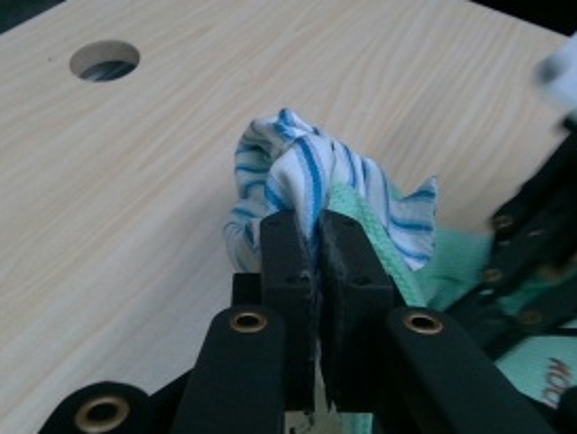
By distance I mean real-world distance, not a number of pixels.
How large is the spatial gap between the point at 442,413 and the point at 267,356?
2.3 cm

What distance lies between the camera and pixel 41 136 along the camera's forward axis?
0.904 ft

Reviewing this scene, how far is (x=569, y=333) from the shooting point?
0.566 feet

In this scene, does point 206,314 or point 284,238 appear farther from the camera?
point 206,314

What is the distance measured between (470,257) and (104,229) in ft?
0.625

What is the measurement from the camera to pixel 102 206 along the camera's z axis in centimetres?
24.8

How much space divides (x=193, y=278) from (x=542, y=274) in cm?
15.3

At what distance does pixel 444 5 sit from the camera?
0.392 m

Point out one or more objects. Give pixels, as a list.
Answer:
- striped collar (299, 168)

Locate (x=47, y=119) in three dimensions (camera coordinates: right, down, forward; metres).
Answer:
(-0.154, -0.062, 0.284)

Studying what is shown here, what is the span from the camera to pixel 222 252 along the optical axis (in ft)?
0.775

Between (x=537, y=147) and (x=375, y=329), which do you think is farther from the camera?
(x=537, y=147)

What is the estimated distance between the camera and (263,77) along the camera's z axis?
32.2 cm

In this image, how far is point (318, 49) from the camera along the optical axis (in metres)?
0.346

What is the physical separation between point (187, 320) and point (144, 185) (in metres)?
0.088

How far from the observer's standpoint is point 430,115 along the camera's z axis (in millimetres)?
312

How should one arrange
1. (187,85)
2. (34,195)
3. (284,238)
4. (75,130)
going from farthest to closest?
(187,85) > (75,130) > (34,195) > (284,238)

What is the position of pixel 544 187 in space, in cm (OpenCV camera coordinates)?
(10.0, -1.2, 18.5)
